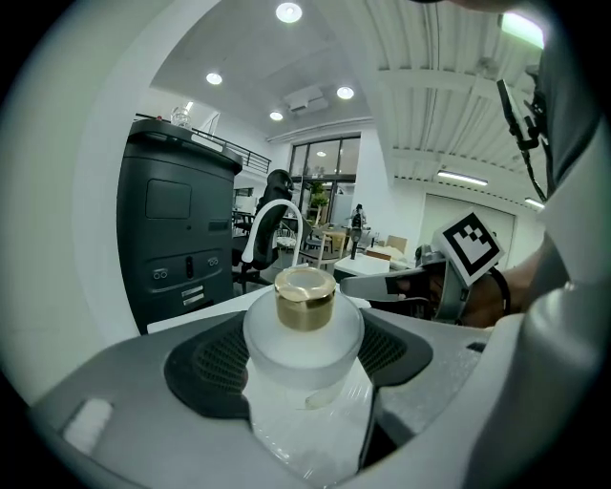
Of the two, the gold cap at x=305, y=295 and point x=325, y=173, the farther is point x=325, y=173.
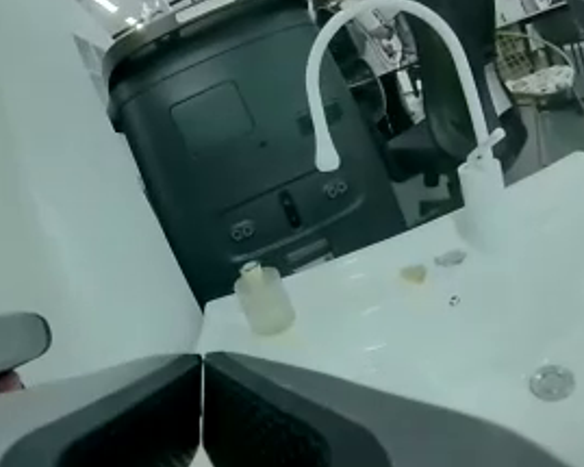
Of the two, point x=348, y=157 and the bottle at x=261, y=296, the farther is point x=348, y=157.
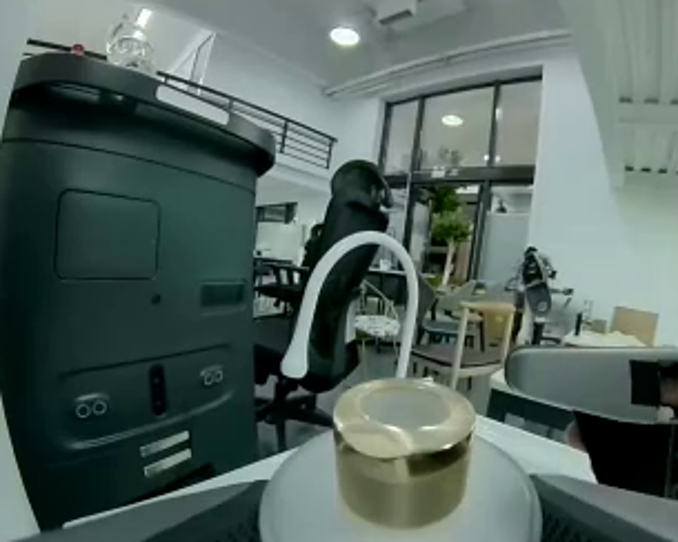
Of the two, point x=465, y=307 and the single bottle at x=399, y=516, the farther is point x=465, y=307.
